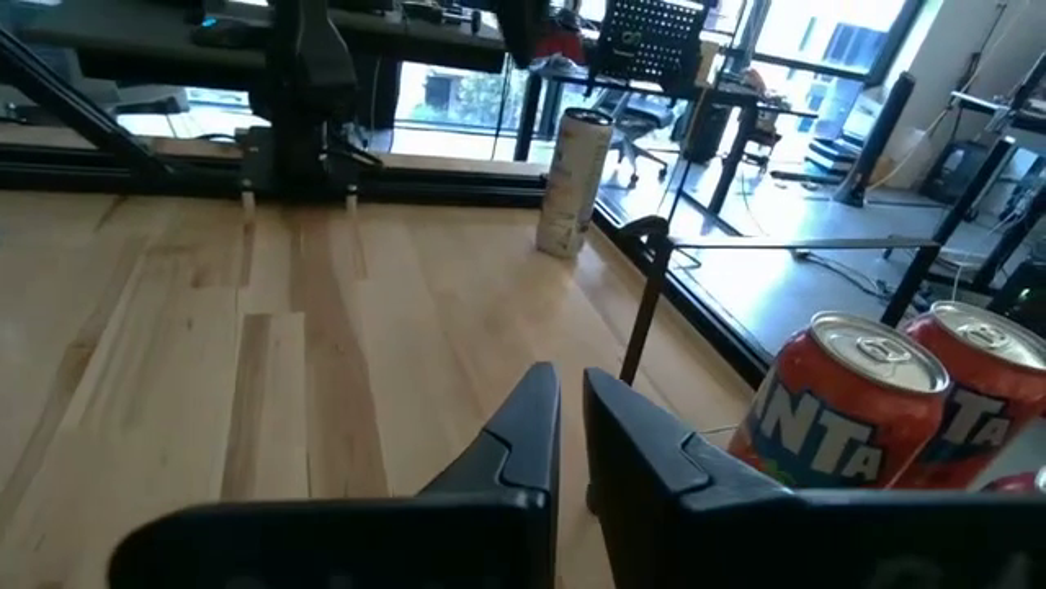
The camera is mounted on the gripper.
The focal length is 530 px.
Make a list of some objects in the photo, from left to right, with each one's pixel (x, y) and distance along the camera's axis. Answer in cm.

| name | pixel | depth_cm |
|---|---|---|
| black desk | [141, 41] | 81.7 |
| white beverage can | [584, 139] | 54.3 |
| black office chair | [634, 116] | 365.8 |
| black perforated panel | [639, 40] | 232.1 |
| black office chair | [657, 41] | 234.5 |

